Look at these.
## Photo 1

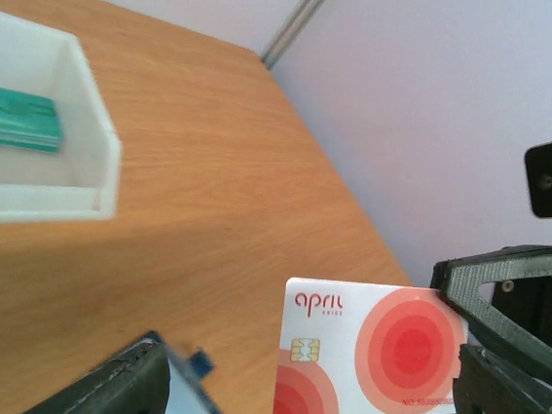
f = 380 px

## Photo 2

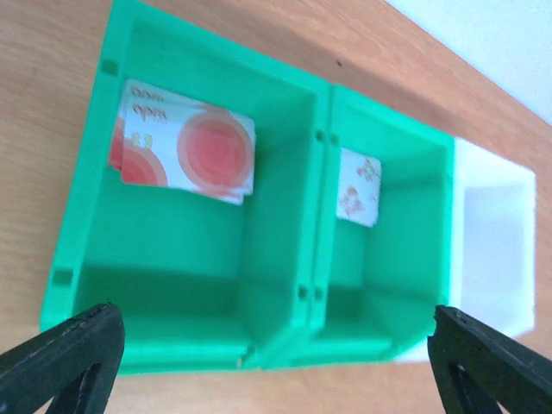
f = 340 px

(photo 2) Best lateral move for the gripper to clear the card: left.
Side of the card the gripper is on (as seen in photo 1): left
